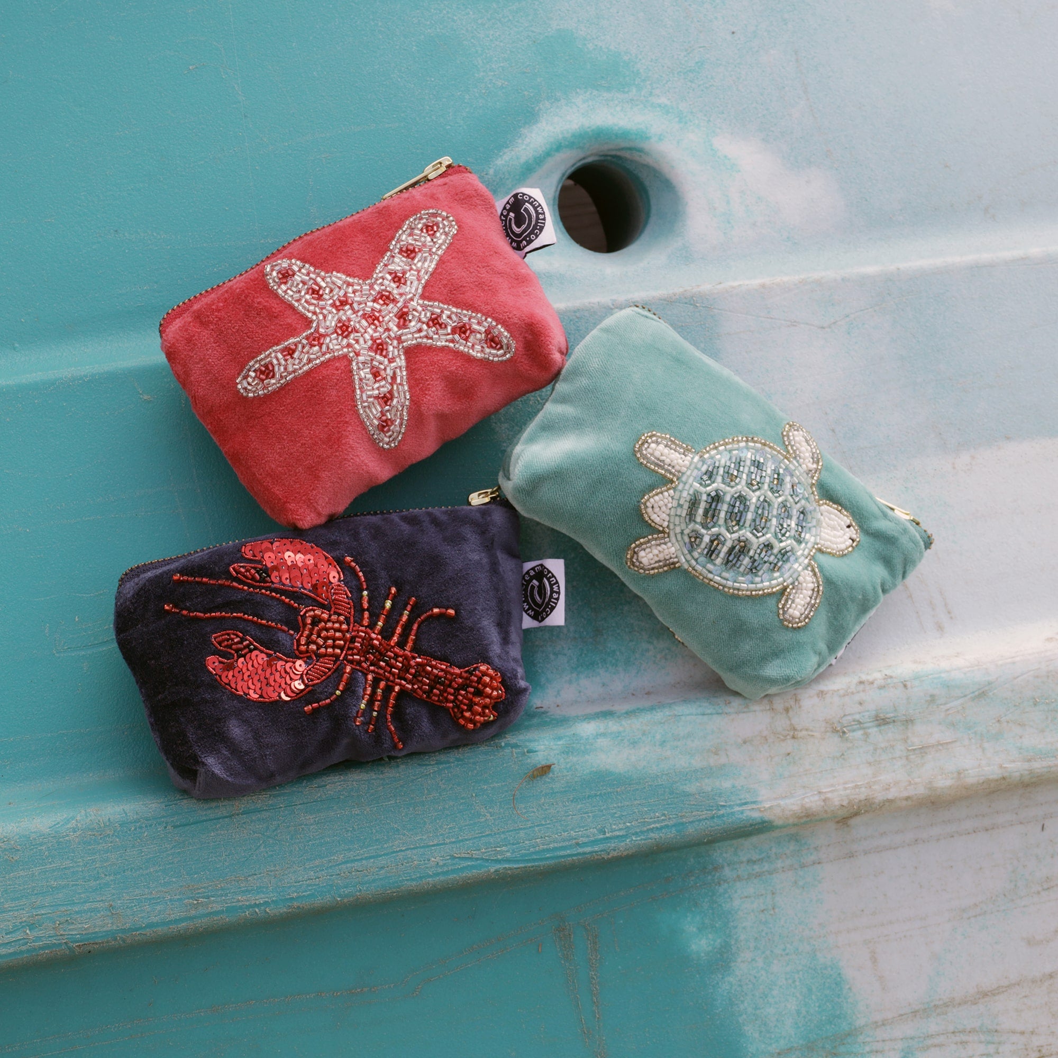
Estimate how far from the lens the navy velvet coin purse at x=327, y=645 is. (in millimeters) About 387 millimeters.
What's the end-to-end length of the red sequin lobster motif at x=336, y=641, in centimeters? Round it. About 11 centimeters.
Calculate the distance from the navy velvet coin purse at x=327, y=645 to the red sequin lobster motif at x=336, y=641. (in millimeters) About 3 millimeters.
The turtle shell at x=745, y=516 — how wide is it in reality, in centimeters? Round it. About 5 centimeters.
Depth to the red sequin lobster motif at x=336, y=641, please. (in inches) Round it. About 15 inches.
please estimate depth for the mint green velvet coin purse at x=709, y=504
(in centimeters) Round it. About 39 centimeters.
